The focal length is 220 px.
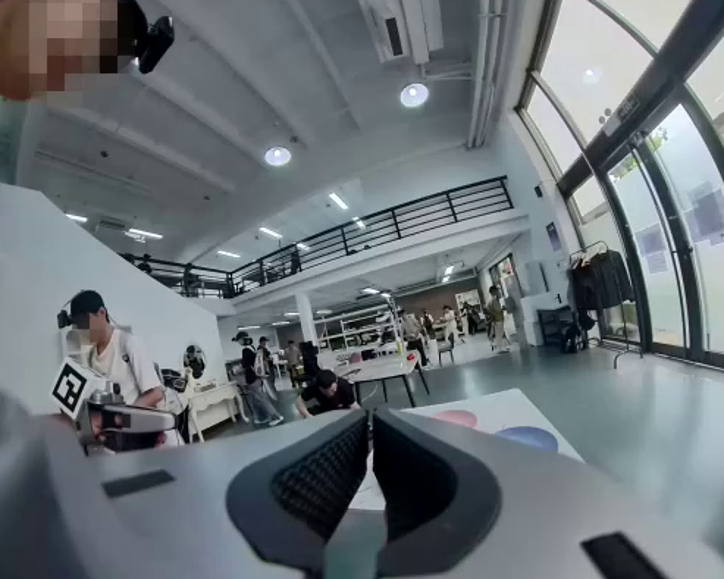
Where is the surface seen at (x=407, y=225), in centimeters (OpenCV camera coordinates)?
(102.0, -146.0, 488.0)

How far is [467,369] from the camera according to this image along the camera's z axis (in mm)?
3744

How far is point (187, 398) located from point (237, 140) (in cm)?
522.6

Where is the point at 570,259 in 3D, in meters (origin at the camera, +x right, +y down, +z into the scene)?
(3.308, -0.535, 2.696)

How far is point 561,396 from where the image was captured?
1.716 metres

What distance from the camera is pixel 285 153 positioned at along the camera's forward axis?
4205 mm

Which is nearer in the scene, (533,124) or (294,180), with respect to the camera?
(533,124)

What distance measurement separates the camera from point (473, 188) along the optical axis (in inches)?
175.30

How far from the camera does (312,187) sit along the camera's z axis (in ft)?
17.014

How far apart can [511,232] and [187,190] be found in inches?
319.11

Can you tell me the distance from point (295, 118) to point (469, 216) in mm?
4438

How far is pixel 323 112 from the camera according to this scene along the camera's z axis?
424.1 cm

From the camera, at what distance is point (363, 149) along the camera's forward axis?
488.1 centimetres

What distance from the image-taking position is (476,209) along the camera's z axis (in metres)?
4.391

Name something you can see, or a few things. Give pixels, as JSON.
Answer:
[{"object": "blue plate", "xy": [529, 440]}]

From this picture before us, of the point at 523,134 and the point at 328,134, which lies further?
the point at 328,134

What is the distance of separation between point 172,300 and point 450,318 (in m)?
6.123

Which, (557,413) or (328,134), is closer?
(557,413)
